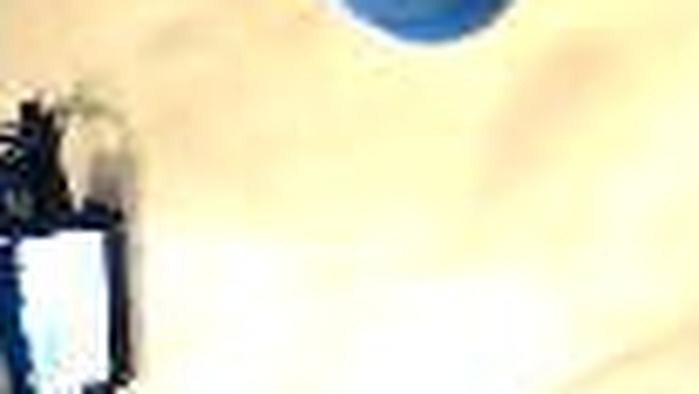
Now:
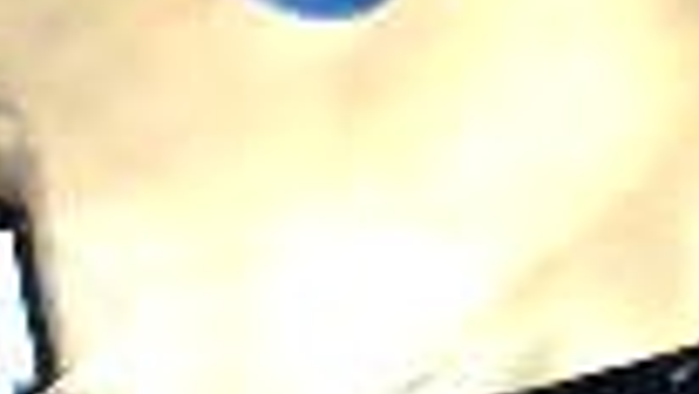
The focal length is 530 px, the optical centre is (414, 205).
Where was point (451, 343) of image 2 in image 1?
[542, 390]
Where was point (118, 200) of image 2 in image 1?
[214, 212]
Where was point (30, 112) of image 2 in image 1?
[136, 119]
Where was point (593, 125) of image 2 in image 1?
[696, 172]
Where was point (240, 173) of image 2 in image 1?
[333, 196]
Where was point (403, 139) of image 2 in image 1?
[498, 174]
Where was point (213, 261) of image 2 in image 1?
[298, 282]
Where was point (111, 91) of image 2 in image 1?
[216, 107]
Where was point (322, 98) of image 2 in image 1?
[419, 128]
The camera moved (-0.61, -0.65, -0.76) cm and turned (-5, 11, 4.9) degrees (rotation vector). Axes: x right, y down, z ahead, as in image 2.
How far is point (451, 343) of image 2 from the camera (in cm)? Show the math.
Same point in image 1: (542, 390)
Lens distortion: too large to triangulate
Depth by eye: about 32.8 cm
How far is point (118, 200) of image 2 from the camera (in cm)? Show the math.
Same point in image 1: (214, 212)
Lens distortion: too large to triangulate
Depth by eye: about 35.2 cm
